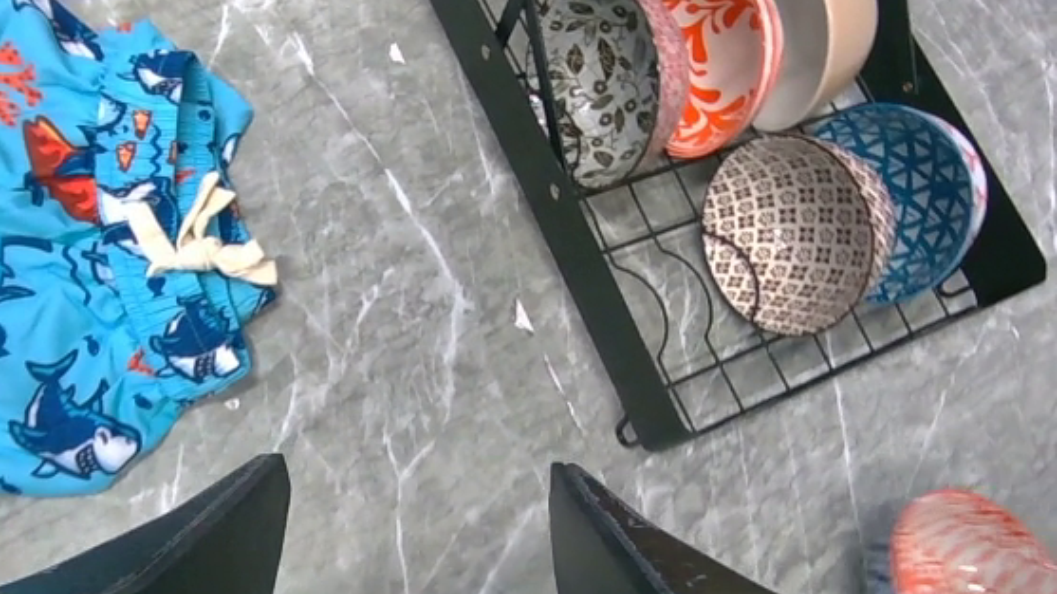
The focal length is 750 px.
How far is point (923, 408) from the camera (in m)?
0.493
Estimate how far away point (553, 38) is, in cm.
45.2
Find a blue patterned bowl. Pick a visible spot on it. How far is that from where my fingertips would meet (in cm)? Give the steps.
Where the fingertips would meet: at (417, 476), depth: about 14.9 cm
Blue patterned bowl: at (919, 164), depth: about 41.4 cm
Ahead = object depth - fingertip depth = 41.4 - 14.9 = 26.5 cm
Right of the fingertips: about 27.2 cm
Down from the fingertips: about -14.4 cm
Distance = sqrt(ahead^2 + right^2 + down^2) = sqrt(26.5^2 + 27.2^2 + (-14.4)^2) = 40.6 cm
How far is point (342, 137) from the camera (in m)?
0.461
